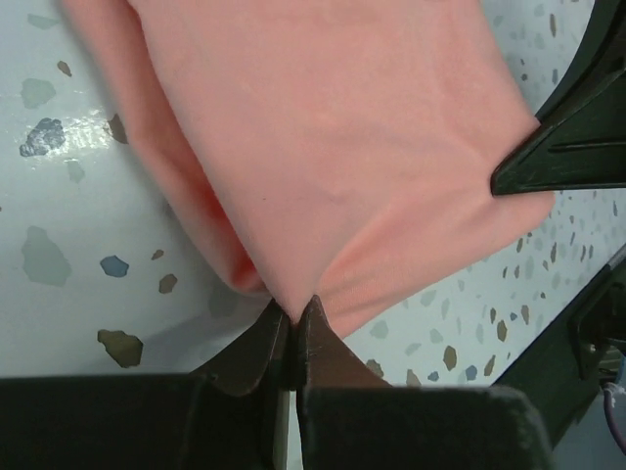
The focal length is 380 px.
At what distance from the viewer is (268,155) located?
0.146 m

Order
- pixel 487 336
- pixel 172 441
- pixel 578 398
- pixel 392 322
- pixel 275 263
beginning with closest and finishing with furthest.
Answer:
1. pixel 172 441
2. pixel 275 263
3. pixel 392 322
4. pixel 487 336
5. pixel 578 398

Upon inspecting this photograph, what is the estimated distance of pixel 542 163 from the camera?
21.0 centimetres

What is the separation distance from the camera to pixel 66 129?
130mm

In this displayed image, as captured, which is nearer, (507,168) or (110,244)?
(110,244)

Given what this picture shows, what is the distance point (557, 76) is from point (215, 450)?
429mm

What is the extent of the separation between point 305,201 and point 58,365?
0.105 m

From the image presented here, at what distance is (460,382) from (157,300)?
0.734 ft

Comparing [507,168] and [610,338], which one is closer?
[507,168]

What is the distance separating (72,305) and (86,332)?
11mm

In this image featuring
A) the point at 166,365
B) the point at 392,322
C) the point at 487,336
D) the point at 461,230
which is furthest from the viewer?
the point at 487,336

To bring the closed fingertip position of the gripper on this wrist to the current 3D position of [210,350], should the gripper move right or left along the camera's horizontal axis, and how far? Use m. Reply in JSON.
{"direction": "left", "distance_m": 0.039}

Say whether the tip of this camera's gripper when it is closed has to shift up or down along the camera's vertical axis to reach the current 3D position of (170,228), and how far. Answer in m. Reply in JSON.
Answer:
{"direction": "up", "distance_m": 0.028}

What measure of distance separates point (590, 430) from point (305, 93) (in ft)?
1.570

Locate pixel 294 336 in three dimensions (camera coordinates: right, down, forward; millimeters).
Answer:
(-6, 25, 99)

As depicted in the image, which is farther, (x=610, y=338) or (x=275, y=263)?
(x=610, y=338)

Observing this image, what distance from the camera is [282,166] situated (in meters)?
0.148

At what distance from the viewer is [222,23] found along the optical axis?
0.144 metres

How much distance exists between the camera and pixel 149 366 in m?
0.149

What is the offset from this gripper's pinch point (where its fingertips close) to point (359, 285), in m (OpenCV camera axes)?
(0.025, -0.004, 0.014)

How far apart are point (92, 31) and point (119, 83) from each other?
18 millimetres

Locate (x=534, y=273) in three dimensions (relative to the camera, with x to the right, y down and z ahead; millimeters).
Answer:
(194, 32, 341)

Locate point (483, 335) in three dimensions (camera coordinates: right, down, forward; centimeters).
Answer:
(12.7, 7.5, 29.3)

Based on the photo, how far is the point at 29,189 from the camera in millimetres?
125

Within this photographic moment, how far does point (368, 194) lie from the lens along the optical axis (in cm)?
16.9

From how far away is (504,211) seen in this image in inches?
8.32

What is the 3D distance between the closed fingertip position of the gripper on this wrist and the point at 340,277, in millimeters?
21
